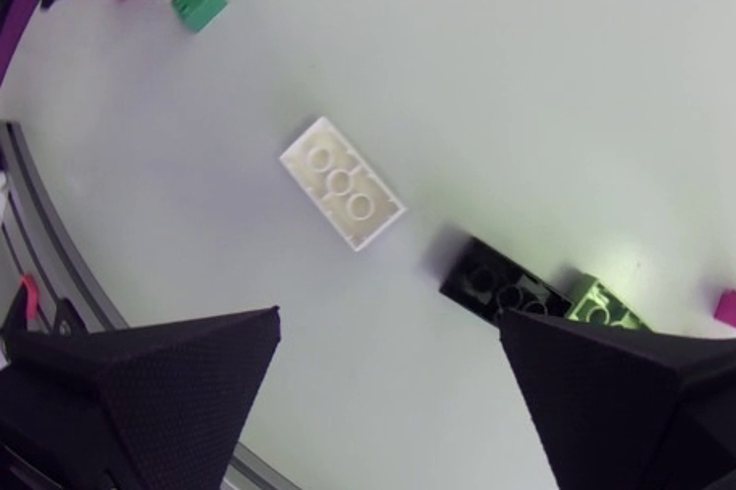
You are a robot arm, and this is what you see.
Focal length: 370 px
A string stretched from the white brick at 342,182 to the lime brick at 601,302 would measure 6.0 inches.
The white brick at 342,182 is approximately 1.4 inches in width.
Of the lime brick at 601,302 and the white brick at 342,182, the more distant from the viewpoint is the white brick.
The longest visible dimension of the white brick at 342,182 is 2.8 inches.
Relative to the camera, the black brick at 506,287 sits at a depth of 6.7 inches.
